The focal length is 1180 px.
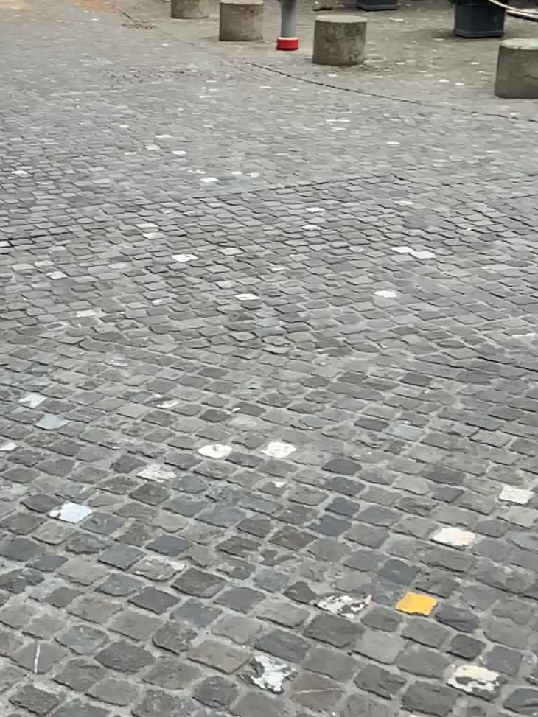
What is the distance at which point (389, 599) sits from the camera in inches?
106

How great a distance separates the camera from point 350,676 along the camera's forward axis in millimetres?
2416

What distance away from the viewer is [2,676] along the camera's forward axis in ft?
7.81

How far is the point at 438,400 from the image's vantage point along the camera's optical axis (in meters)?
3.77

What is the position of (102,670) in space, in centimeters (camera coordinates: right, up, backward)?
(-34, -65, -242)

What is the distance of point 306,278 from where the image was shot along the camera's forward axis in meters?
4.97

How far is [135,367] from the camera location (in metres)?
4.03

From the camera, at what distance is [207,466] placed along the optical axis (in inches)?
131

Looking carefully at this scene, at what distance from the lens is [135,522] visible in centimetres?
302

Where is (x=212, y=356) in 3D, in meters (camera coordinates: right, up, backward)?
(-0.20, 0.01, -4.13)

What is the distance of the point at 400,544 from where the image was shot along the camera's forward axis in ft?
9.60
